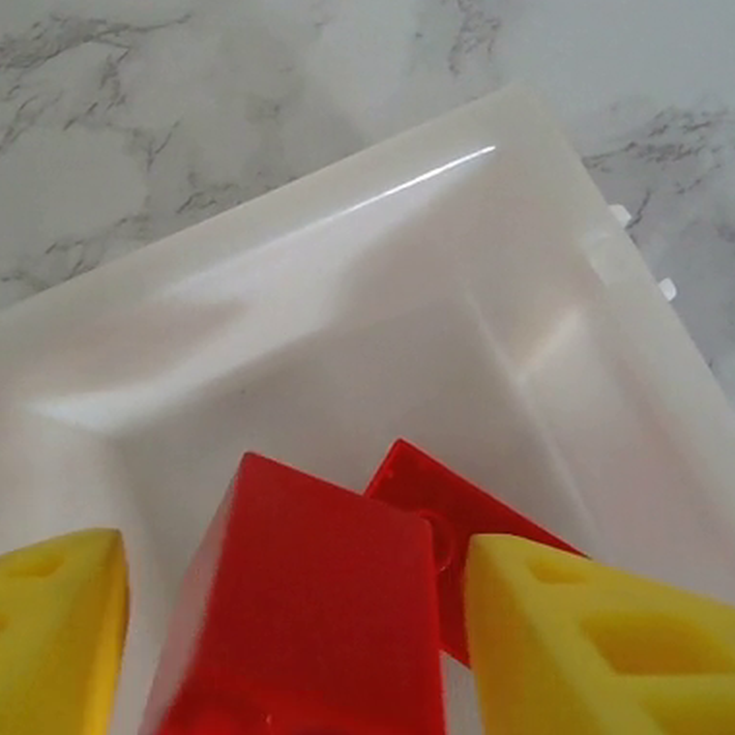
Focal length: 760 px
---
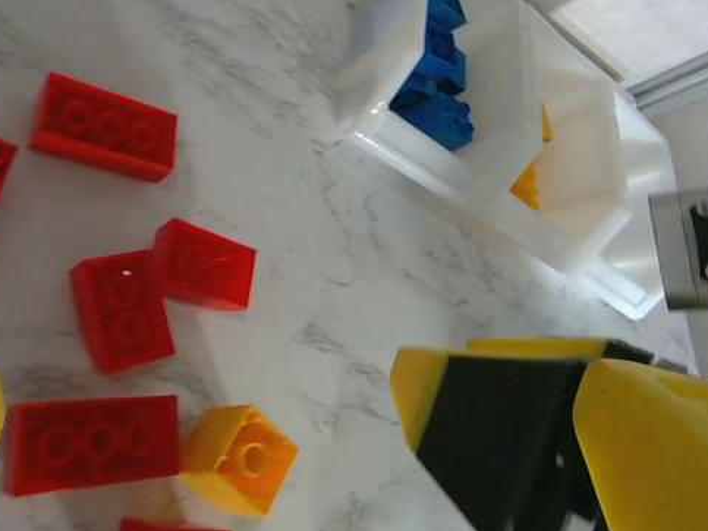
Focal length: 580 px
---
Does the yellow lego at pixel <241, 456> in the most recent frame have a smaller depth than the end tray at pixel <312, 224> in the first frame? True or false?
false
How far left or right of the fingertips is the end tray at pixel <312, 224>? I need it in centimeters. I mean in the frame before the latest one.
right 0.2 centimetres
